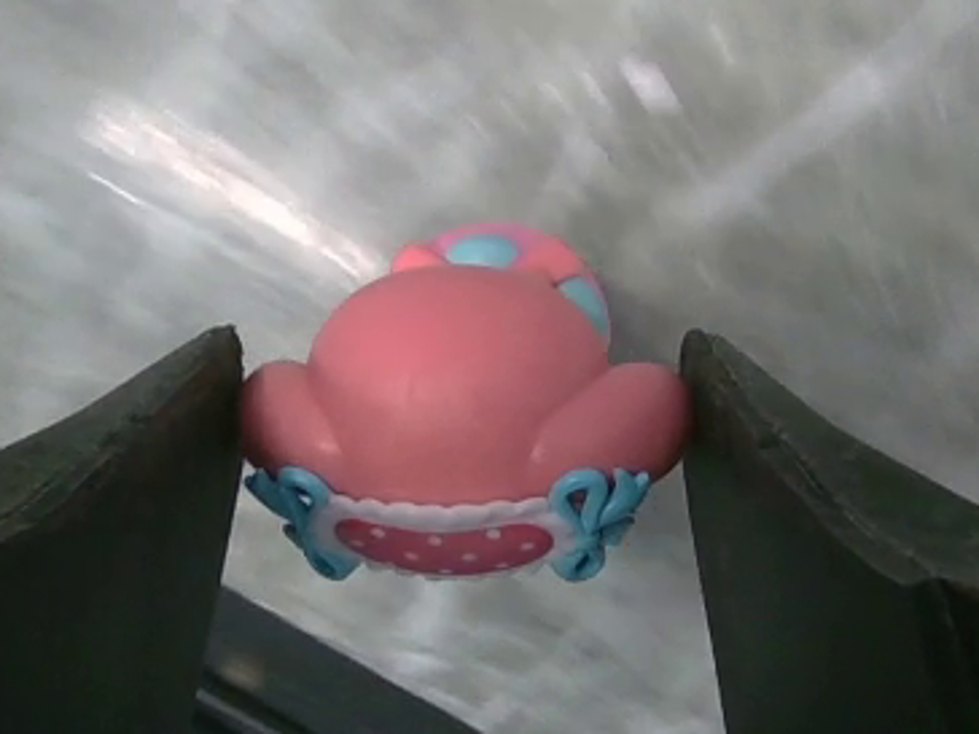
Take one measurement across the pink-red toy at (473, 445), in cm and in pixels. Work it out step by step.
Physical span ≈ 4.6 cm
Opposite edges: (352, 296), (583, 580)
Apparent span = √((583 − 352)² + (580 − 296)²) = 366 px
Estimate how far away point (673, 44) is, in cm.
20.0
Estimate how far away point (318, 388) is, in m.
0.126
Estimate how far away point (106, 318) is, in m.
0.219
